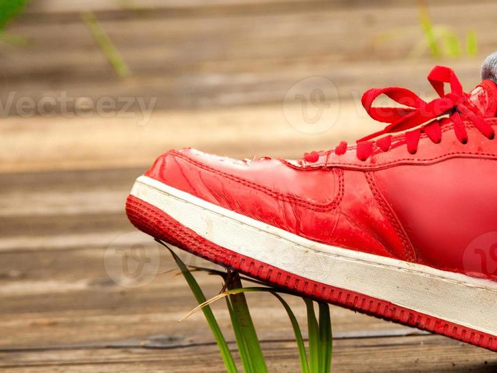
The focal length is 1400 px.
Roughly how far is the red rubber outsole @ (x=349, y=299) from the white midsole @ (x=416, y=284) in the actual scene? Roughly is fine.
Answer: 4 cm
Camera distance of the red rubber outsole? Roughly is fine.
Answer: 76 cm
